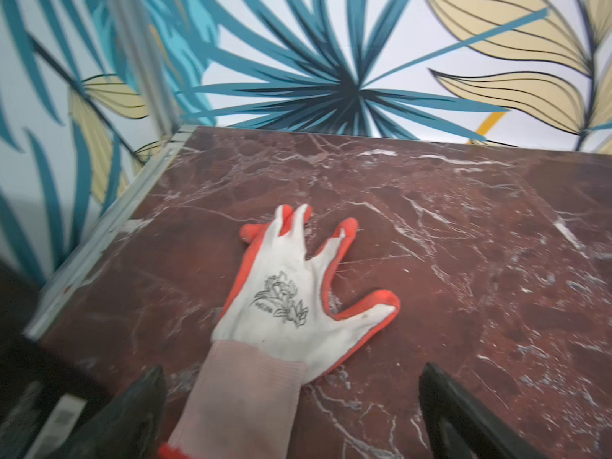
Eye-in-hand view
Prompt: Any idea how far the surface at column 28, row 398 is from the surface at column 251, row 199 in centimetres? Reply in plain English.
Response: Roughly 22.6cm in a straight line.

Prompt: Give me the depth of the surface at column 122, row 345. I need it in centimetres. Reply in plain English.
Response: The camera is 18.8cm from the surface at column 122, row 345.

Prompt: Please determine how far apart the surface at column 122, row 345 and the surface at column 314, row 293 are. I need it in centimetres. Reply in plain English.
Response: Around 15.1cm.

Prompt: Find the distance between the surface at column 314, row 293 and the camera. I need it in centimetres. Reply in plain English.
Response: Its depth is about 21.0cm.

